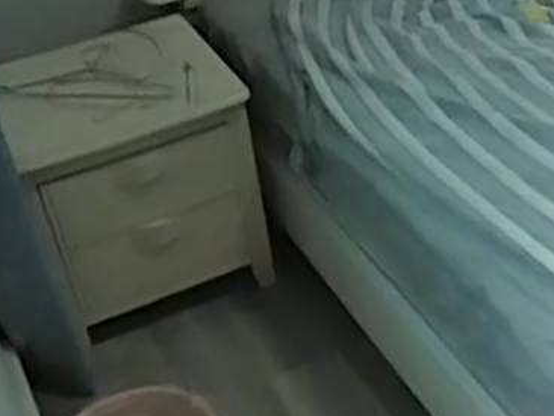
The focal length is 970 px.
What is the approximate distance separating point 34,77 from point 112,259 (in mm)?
357

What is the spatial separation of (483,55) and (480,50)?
13 mm

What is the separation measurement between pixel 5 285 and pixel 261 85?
55.0cm

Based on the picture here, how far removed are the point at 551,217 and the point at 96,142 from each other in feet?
2.480

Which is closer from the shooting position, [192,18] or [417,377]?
[417,377]

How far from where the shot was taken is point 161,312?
1.864 metres

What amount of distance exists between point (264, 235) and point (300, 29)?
1.338ft

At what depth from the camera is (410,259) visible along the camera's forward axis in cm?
141.0

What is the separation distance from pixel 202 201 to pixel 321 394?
1.310 ft

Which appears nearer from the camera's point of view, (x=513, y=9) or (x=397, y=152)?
(x=397, y=152)

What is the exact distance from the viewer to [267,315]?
1919mm

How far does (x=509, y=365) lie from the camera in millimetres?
1216

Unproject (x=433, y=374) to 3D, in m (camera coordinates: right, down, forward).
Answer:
(0.241, 0.256, 1.485)

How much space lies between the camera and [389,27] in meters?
1.659

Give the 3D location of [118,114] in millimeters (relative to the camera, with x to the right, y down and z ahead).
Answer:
(-262, -157, 1633)

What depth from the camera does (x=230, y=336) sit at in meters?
1.905

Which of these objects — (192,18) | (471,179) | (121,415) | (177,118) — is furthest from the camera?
(192,18)

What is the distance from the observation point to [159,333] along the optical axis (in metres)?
1.867

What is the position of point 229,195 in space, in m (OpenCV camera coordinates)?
(-0.085, -0.022, 1.758)

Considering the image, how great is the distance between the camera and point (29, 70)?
1.787 meters

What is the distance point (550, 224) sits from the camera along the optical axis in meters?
1.231

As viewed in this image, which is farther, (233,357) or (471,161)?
(233,357)

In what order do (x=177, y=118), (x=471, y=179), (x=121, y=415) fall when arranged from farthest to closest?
(x=177, y=118), (x=121, y=415), (x=471, y=179)
